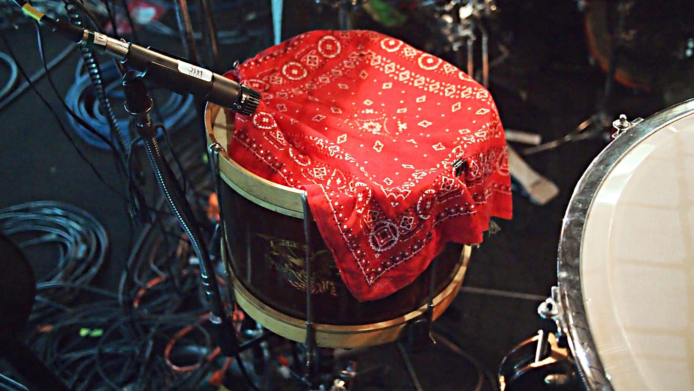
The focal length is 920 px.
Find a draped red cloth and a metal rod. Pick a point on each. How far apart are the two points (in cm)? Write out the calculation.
Draped red cloth: at (374, 149), depth: about 113.3 cm
Metal rod: at (308, 289), depth: about 112.1 cm
Offset across the image: about 19.0 cm
Depth offset = 113.3 - 112.1 = 1.2 cm
Total distance = sqrt(offset across the image^2 + depth offset^2) = sqrt(19.0^2 + 1.2^2) = 19.0 cm
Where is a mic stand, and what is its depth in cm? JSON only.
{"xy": [179, 206], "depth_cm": 109.7}
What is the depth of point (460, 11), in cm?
169.3
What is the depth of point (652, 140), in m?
1.090
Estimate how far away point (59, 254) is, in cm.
162.2
